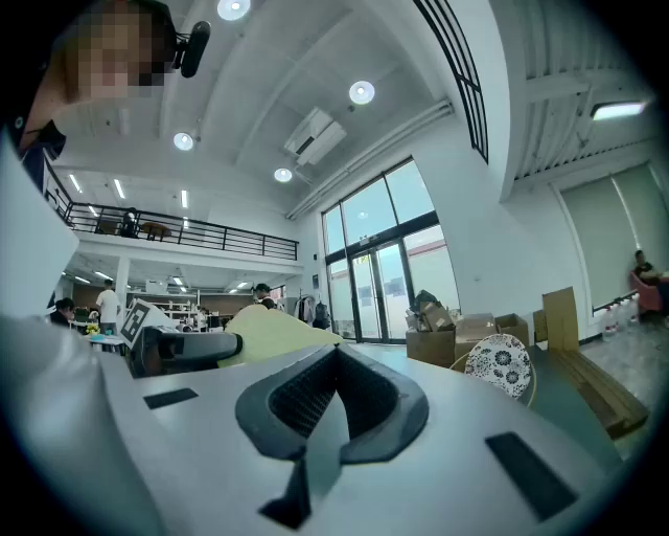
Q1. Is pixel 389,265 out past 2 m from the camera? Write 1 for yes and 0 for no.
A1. 1

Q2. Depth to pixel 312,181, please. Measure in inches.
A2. Roughly 198.3 in from the viewpoint.

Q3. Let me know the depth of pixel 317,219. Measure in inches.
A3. 208.8 in, roughly.

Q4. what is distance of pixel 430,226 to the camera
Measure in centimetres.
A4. Somewhere near 299.3 cm.

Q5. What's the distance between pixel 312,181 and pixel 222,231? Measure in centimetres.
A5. roughly 333.6 cm

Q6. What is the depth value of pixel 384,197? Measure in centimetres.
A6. That's 387.5 cm.

